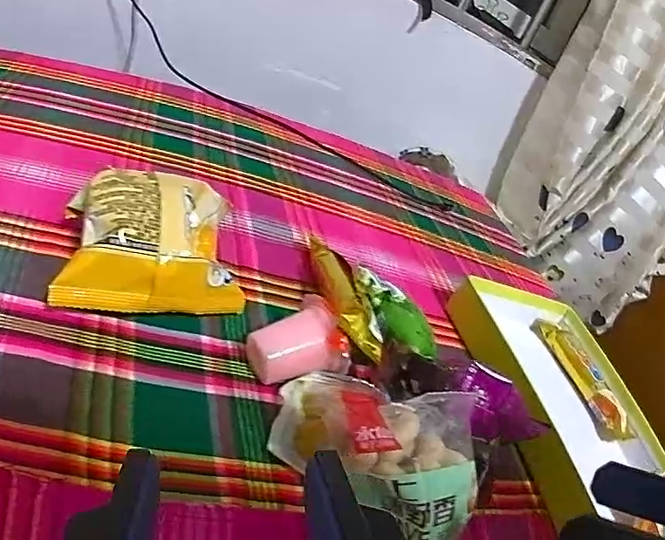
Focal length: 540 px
How far is the point at (548, 78) from where the picture was taken? No need to be exact.
=> approx. 885 mm
How far is the point at (417, 27) from where the picture was taken? No need to be exact.
=> approx. 791 mm
How far is the point at (417, 276) from where the picture was taken? No need to be exact.
=> approx. 447 mm
How far is the point at (120, 377) from where the picture was taken? No need to be exact.
=> approx. 229 mm
How far is the point at (637, 154) from where the picture was taken? No need to be exact.
=> approx. 846 mm
